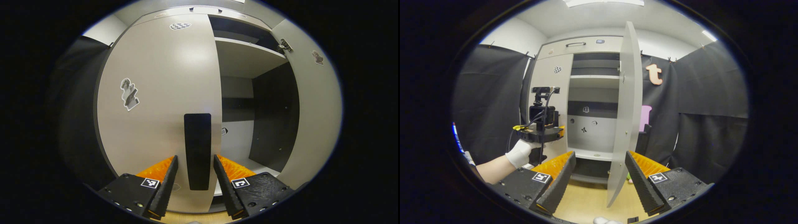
farther from camera (the bar handle seen at (576,43) vs the surface at (624,62)): the bar handle seen at (576,43)
the surface at (523,138) camera distance: 20 centimeters
the bar handle seen at (576,43) / the surface at (624,62) distance: 36 centimeters
the surface at (562,78) depth value: 43 centimeters
camera distance difference the surface at (650,92) vs the surface at (608,96): 19 centimeters
the surface at (663,116) distance from viewpoint: 91 centimeters
